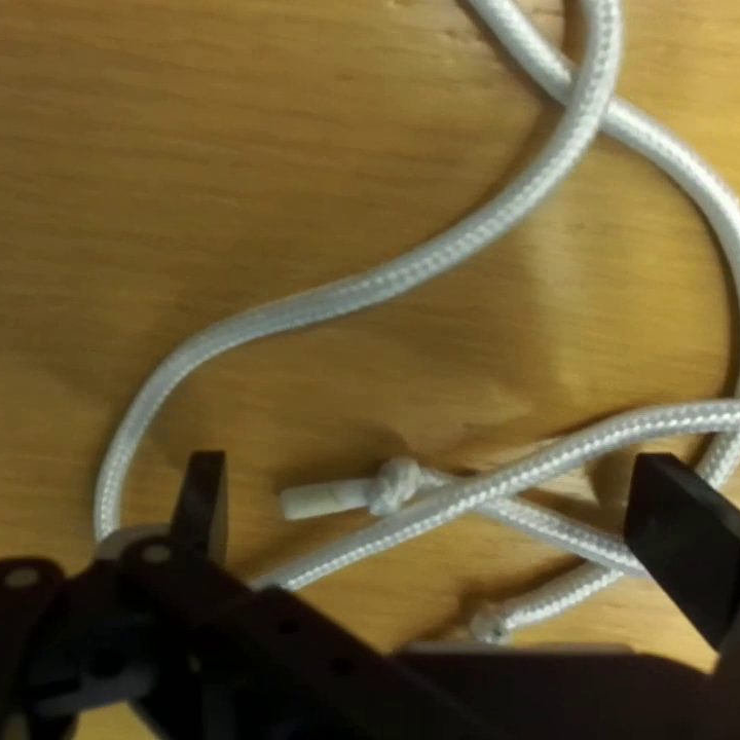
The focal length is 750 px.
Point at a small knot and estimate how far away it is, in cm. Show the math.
Location: (396, 484)
Edge pixels: (368, 506), (416, 463)
Size in the image = √((416 - 368)² + (506 - 463)²) = 64 px
Actual size ≈ 1.4 cm
Distance = focal length × actual size / size in the image = 750 × 1.4 / 64 = 16.4 cm
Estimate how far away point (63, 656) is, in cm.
10.9
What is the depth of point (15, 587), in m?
0.104
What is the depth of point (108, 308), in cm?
16.0
